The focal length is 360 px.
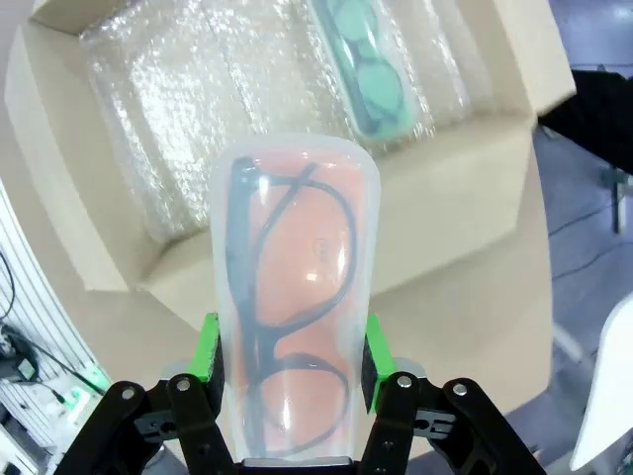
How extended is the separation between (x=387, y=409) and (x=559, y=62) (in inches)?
13.44

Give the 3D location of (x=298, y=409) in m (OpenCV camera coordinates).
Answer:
(-0.008, 0.069, 0.139)

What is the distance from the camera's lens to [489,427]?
0.084 m

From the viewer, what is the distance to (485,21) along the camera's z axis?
0.242 meters

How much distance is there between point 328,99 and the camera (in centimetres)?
31.8

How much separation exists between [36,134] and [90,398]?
560 millimetres

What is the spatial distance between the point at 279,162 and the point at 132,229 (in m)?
0.219

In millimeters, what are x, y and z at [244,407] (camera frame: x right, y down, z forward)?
(-31, 69, 140)

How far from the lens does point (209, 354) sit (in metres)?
0.121

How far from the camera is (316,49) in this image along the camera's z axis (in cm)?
30.1

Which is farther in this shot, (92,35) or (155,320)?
(155,320)

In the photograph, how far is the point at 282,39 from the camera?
294 millimetres

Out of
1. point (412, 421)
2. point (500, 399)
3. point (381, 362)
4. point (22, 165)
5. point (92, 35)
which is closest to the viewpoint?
point (412, 421)

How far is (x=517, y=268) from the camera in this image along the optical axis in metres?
0.402

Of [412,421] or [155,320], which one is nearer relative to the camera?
[412,421]

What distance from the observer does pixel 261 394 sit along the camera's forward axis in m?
0.138

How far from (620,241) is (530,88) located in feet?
6.177
